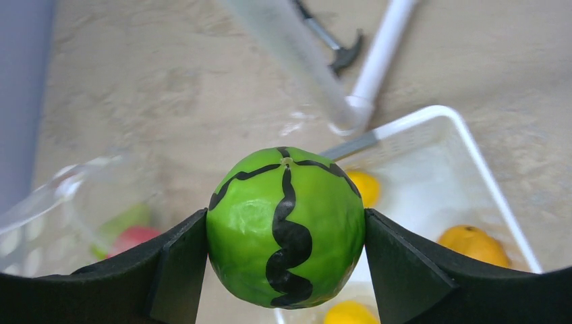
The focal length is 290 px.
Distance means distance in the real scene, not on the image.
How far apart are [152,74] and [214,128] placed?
0.165 meters

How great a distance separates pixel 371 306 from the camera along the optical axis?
31.3 centimetres

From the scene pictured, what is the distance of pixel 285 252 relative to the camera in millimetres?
113

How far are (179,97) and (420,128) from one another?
35.6 cm

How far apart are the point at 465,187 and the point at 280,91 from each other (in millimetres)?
244

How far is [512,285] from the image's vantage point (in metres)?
0.047

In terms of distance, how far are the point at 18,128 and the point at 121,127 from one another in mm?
266

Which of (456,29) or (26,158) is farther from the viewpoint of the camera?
(26,158)

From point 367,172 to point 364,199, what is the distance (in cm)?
5.0

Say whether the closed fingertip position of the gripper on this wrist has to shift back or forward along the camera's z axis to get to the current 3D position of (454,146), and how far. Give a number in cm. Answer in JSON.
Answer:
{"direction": "forward", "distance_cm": 10.9}

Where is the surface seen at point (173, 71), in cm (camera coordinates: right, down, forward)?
(-18.7, -15.0, 46.2)

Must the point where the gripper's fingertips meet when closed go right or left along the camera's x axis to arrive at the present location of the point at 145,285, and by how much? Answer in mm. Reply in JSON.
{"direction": "left", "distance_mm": 37}

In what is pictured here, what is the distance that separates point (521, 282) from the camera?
46 mm

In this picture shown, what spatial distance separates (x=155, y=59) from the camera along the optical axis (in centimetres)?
48.1

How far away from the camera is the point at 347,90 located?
0.355 meters

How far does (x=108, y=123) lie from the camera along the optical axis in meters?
0.504

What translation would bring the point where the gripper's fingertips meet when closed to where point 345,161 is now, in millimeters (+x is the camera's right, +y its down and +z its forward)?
(55, -30, 142)

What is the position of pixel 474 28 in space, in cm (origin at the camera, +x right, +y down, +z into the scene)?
(19.7, -14.8, 31.1)

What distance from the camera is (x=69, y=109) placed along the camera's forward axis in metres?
0.549

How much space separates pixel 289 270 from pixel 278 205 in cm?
2.6

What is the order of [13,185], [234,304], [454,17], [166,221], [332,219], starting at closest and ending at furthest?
[332,219]
[454,17]
[234,304]
[166,221]
[13,185]

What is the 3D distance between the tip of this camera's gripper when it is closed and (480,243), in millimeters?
182

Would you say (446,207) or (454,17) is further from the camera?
(454,17)

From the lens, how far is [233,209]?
0.119 meters

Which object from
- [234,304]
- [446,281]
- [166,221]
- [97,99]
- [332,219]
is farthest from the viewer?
[97,99]

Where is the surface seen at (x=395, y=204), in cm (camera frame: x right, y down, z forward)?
(11.3, 4.1, 31.7)

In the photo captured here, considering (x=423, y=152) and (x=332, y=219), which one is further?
(x=423, y=152)
